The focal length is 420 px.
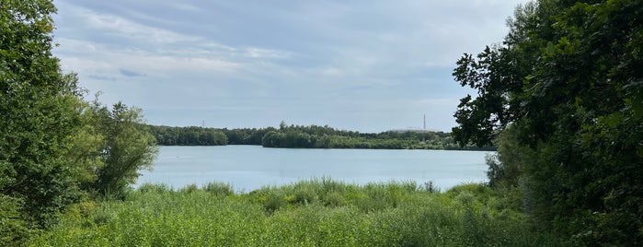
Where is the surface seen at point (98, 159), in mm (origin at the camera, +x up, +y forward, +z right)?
(-1419, 16297, -8694)

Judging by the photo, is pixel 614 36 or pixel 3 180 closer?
pixel 614 36

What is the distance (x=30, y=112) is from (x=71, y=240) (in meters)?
2.79

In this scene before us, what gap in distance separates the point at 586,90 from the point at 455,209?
30.1 ft

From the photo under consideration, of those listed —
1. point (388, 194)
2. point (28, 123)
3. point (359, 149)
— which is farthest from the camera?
point (359, 149)

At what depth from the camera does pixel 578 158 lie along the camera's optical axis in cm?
511

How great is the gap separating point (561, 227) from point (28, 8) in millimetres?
10518

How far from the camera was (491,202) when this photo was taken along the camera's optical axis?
15.1 metres

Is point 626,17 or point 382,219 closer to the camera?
point 626,17

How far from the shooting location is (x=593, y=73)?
368cm

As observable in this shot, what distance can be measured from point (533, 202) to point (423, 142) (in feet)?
122

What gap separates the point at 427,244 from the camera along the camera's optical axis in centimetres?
713

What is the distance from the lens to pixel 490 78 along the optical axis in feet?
22.6

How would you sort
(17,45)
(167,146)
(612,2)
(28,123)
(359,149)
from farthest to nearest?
(359,149) → (167,146) → (28,123) → (17,45) → (612,2)

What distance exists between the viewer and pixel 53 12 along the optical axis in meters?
9.68

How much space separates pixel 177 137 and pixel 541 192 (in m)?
39.5

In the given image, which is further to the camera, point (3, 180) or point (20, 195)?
point (20, 195)

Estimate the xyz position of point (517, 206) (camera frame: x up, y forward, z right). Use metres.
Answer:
(-2.57, 12.90, 6.06)

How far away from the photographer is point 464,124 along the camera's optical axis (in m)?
6.77

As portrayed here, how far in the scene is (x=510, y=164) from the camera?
600 inches

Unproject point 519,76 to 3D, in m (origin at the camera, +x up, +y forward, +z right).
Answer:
(0.75, 6.76, 3.20)

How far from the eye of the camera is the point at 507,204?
1395 centimetres

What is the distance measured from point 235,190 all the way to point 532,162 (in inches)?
536
